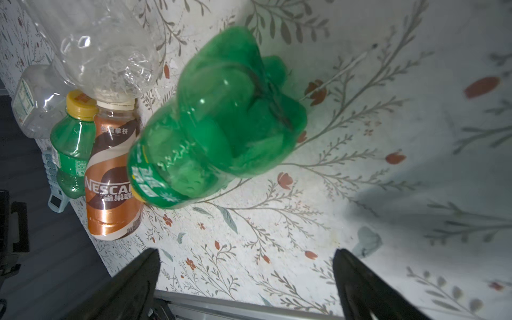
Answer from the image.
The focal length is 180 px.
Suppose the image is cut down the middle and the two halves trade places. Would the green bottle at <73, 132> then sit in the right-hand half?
yes
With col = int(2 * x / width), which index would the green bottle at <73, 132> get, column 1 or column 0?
column 0
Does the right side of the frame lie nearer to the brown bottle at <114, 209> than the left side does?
no
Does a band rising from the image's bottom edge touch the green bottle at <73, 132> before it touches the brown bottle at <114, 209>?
no
